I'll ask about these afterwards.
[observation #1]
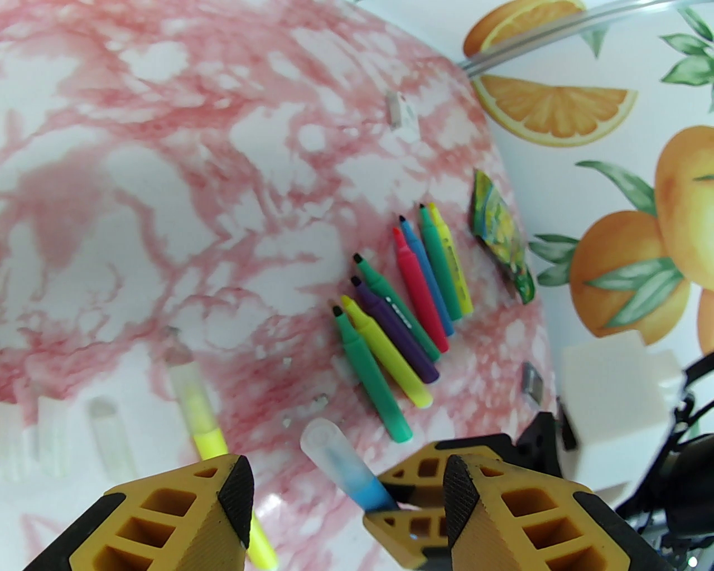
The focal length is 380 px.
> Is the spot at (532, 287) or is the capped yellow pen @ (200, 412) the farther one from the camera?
the spot at (532, 287)
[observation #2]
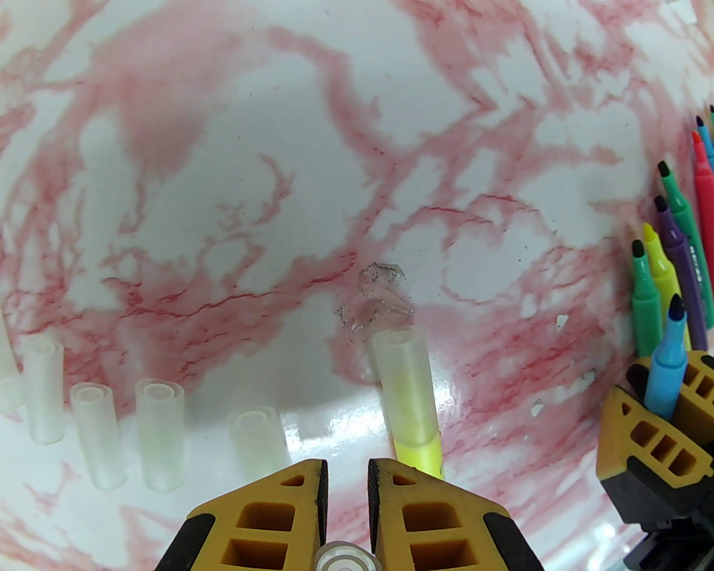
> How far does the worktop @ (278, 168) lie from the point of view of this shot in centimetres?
9.9 cm
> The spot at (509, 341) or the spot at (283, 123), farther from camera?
the spot at (509, 341)
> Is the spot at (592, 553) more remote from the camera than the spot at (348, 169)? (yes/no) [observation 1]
no
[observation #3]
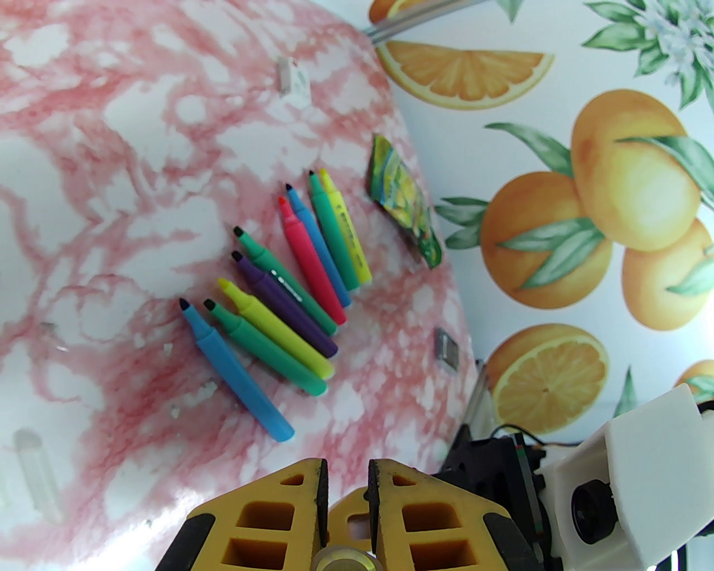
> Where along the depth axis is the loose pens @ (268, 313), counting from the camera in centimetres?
25.1 cm
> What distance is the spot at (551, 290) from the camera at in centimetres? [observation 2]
12.2 cm
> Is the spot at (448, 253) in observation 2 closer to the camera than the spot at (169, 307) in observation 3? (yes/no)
yes
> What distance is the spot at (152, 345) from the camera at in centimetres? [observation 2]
10.1 cm
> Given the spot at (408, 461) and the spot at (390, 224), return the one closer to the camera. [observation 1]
the spot at (408, 461)
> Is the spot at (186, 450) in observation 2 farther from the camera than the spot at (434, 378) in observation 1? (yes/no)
no
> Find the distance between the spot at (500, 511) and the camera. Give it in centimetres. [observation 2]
6.1 cm
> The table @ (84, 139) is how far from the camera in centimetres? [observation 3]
16.2 cm
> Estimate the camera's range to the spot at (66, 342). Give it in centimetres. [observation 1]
13.6 cm
